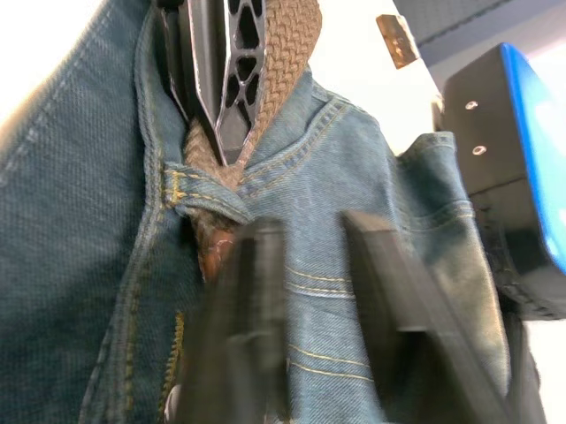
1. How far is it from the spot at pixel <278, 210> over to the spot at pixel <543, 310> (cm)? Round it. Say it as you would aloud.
Thirty-nine centimetres
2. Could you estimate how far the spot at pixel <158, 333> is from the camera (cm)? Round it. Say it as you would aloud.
Ten centimetres
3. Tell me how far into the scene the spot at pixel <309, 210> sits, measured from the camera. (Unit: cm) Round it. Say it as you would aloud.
Seventeen centimetres
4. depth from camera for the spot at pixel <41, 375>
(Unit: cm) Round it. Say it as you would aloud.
Eight centimetres
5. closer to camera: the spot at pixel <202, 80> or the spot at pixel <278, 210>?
The spot at pixel <202, 80>
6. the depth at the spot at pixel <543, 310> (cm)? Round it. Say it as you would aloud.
Thirty-eight centimetres
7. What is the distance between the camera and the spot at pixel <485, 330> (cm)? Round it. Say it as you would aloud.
Twenty-three centimetres
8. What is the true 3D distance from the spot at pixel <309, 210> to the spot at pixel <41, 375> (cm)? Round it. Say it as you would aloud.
Twelve centimetres
